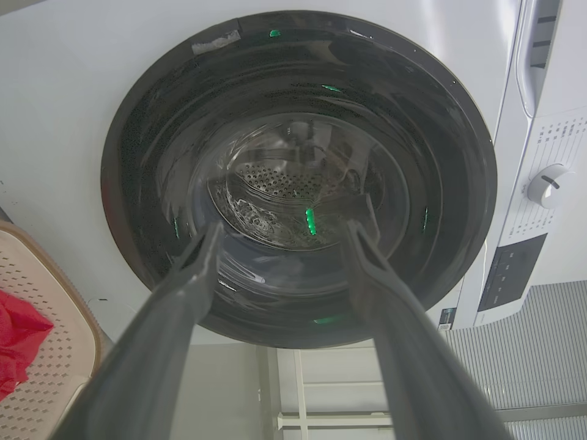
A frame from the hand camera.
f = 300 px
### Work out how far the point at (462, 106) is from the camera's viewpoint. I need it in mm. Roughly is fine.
306

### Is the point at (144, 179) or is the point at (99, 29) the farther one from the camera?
point at (144, 179)

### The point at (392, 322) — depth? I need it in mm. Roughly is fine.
69

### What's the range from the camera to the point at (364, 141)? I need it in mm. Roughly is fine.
365

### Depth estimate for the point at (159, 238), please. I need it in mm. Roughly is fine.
428

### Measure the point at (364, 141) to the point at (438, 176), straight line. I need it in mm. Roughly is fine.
98

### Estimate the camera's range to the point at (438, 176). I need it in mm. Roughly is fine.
359

